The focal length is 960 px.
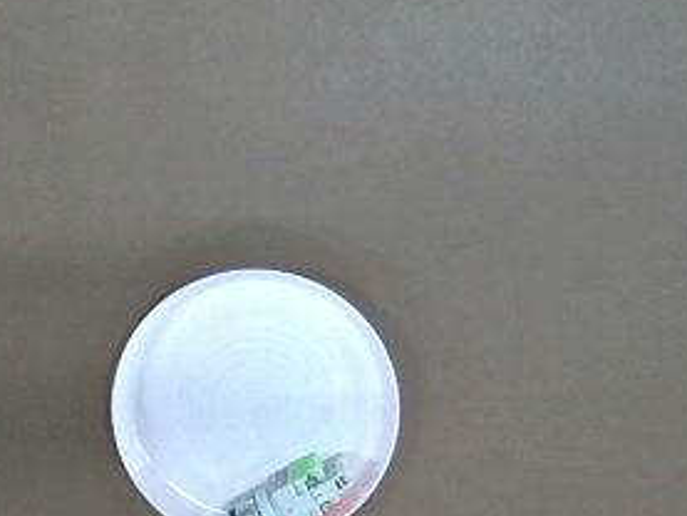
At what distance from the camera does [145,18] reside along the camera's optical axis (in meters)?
0.592

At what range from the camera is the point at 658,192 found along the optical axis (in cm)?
62.1

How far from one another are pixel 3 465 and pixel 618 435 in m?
0.408

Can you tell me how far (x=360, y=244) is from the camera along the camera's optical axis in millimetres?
618

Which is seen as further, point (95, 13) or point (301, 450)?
point (301, 450)

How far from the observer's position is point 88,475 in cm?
63.1

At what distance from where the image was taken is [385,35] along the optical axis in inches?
23.63

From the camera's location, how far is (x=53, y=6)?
0.589 meters

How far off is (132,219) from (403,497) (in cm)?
25.5

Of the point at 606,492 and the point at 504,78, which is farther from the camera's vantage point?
the point at 606,492

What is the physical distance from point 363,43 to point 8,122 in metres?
0.229

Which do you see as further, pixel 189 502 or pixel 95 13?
pixel 189 502

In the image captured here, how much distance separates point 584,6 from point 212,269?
0.285 meters

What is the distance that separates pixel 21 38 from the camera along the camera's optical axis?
591 millimetres

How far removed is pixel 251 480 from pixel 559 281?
23.9 cm

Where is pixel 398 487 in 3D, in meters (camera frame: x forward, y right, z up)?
(0.640, 0.035, -0.153)

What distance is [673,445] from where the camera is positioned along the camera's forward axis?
25.37 inches

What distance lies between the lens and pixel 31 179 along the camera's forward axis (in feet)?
1.978

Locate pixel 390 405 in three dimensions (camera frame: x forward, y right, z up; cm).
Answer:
(62.3, 3.0, -9.5)

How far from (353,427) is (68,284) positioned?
0.681ft

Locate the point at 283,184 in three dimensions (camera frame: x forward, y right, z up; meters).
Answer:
(0.610, -0.039, 0.046)
